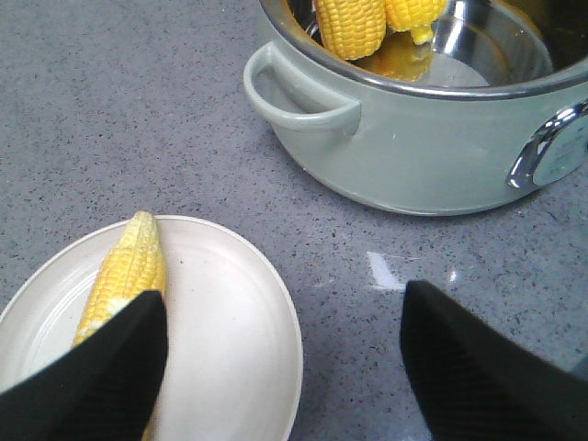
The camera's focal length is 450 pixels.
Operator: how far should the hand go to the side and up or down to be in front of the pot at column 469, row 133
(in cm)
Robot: 10 right and 2 up
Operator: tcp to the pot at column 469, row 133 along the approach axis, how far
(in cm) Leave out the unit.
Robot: 13
